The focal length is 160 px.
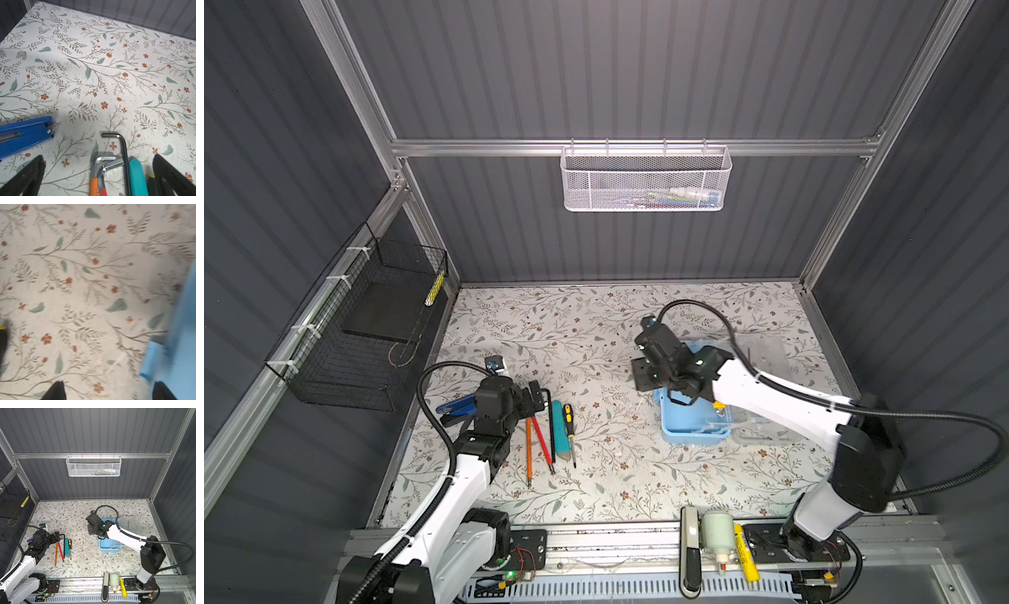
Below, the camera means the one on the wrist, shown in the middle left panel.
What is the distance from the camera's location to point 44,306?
276mm

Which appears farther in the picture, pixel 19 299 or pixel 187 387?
pixel 19 299

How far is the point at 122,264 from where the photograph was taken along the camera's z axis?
0.862 feet

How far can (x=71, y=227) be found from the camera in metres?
0.291

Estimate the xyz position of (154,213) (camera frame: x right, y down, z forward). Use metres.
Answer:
(0.095, -0.140, 0.267)

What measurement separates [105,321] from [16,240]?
0.701 ft

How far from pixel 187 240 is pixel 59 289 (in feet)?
0.726

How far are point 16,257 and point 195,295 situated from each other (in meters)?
0.305

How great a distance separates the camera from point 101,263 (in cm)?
27.0

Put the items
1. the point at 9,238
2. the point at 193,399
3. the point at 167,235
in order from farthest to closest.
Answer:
the point at 9,238 → the point at 167,235 → the point at 193,399

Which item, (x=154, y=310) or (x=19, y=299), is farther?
(x=19, y=299)

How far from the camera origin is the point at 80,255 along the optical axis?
279 millimetres

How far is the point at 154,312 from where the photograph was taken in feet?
0.792

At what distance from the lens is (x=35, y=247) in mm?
297

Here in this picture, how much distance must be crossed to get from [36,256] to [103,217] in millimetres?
134

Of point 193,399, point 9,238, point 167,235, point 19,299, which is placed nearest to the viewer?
point 193,399

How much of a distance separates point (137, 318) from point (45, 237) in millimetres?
208

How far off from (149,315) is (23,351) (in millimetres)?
204

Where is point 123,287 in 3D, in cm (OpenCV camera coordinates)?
(4.0, -2.2, 25.6)

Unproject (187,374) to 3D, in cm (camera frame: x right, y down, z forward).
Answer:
(12.4, 9.2, 21.9)

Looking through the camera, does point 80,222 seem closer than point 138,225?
No

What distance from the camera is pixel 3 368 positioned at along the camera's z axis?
0.271 meters

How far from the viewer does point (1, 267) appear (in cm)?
30.3
